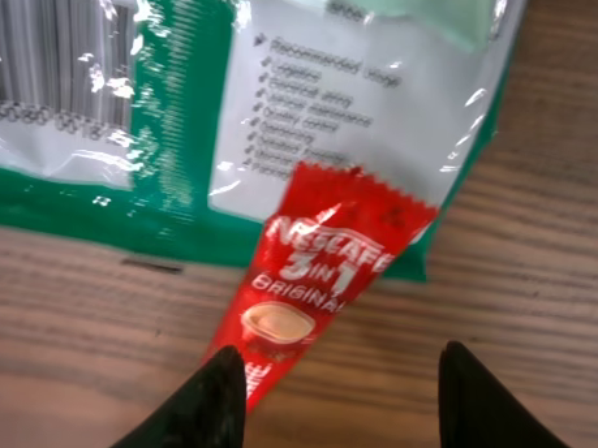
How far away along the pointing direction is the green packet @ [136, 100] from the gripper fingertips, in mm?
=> 27 mm.
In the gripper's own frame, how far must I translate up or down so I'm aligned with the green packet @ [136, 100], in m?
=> 0.054 m up.
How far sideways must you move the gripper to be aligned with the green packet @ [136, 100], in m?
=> 0.046 m left.
